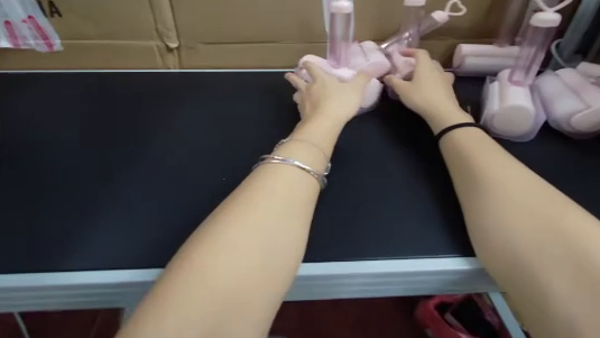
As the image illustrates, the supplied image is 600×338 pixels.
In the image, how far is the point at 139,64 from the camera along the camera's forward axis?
51.9 centimetres

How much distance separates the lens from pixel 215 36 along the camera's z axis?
500 mm

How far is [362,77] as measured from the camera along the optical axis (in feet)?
1.20

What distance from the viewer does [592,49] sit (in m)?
0.52

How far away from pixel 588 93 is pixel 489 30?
0.20m

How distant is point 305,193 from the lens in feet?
0.87

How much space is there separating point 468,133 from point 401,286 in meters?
0.16

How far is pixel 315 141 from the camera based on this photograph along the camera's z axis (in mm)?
294

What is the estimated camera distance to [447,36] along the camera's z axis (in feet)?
1.66

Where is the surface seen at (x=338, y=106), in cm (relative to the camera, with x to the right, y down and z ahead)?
(3.7, -7.7, 32.9)

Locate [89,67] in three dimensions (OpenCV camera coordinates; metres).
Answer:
(-0.331, -0.204, 0.521)

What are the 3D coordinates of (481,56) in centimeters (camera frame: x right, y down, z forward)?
(26.9, -21.2, 48.4)

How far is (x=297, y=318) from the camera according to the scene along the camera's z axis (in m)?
1.11

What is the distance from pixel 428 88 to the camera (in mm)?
355
